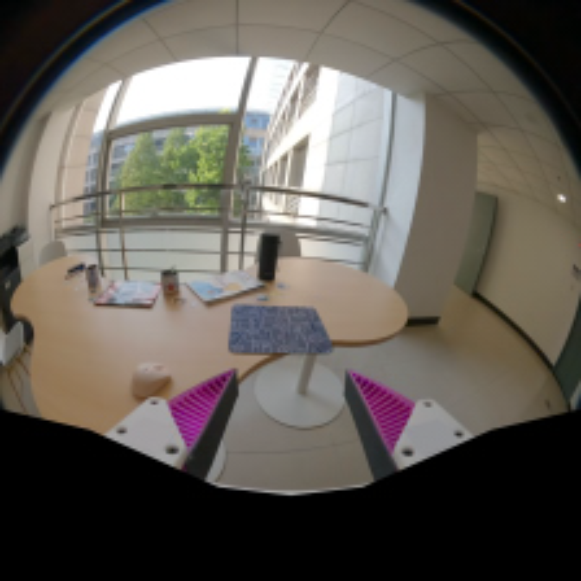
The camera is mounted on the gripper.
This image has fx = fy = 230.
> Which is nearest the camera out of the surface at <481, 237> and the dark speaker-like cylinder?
the dark speaker-like cylinder
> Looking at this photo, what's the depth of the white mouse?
39.4 cm
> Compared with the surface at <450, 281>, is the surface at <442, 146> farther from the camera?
no
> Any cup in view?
yes
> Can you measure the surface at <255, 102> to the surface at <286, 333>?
223.4 cm
